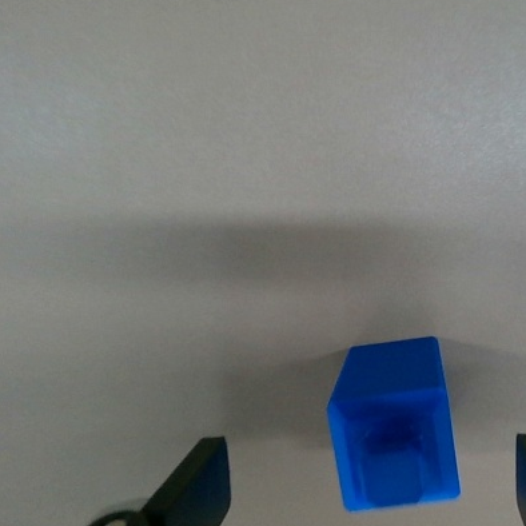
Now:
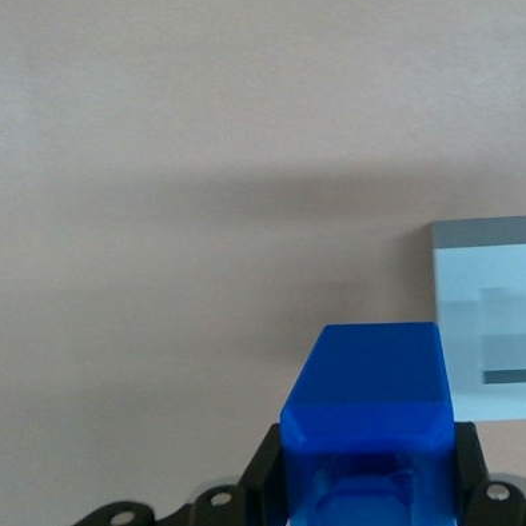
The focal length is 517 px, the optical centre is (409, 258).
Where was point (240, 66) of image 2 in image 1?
[512, 19]
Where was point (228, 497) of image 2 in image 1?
on the gripper
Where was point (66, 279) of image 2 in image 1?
[236, 280]
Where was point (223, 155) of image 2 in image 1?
[473, 131]
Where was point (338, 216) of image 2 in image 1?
out of view
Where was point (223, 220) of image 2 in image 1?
[460, 215]
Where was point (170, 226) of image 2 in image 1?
[388, 218]
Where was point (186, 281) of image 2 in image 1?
[398, 292]
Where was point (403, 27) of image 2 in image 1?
out of view
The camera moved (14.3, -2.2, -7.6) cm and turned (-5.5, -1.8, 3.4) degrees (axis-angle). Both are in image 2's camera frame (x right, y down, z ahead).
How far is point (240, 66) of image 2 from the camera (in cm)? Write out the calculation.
Match in image 1: (512, 19)
Lens distortion: small
Without the rotation = (512, 19) rotated by (5.5, 1.8, -3.4) degrees = (518, -53)
Parallax in x = 518 - 240 = 278 px
Pixels from centre = 518 - 409 = 109 px
Depth = (focal length * move right - pixels from centre * move ahead) / parallax = (517 * 14.3 - 109 * (-7.6)) / 278 = (7393.1 - (-828.4)) / 278 = 8221.5 / 278 = 29.6 cm
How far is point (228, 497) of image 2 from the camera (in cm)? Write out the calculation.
Match in image 1: it moves with the camera, so can't triangulate
Depth by eye ≈ 10.8 cm
